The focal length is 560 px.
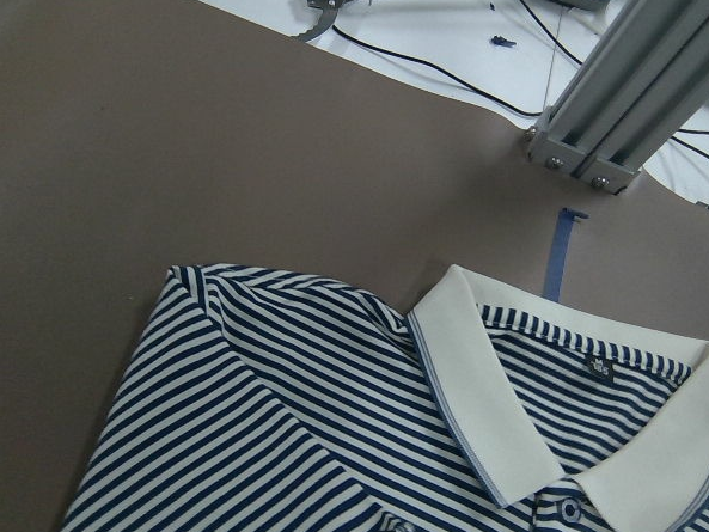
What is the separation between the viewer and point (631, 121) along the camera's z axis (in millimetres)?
316

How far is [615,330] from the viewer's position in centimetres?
30.8

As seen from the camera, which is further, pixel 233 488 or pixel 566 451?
pixel 566 451

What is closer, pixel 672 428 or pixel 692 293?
pixel 672 428

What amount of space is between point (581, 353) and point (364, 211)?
0.461 feet

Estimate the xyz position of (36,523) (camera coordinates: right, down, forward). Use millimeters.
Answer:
(-121, 98, 211)

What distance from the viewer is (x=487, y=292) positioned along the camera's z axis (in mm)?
296

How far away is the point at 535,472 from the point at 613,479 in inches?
1.57

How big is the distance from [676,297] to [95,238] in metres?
0.33

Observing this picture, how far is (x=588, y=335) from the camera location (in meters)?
0.30

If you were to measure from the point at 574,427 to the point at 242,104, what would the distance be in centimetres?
25.9

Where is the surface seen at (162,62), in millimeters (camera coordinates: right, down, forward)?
(-117, -123, 339)

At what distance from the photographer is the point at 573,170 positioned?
35.5 cm

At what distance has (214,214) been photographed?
0.29 m

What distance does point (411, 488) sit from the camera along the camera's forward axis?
246mm

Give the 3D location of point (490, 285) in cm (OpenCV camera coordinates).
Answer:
(7.3, 1.0, 29.8)

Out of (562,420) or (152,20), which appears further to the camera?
(152,20)

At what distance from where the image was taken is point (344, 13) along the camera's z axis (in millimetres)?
564

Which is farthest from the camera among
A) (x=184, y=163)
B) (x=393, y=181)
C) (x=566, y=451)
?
(x=393, y=181)

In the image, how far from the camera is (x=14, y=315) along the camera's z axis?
248 millimetres

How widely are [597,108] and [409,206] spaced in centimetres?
12.1

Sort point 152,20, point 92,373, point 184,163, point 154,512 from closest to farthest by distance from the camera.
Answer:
point 154,512
point 92,373
point 184,163
point 152,20

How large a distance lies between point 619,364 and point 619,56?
0.16 meters
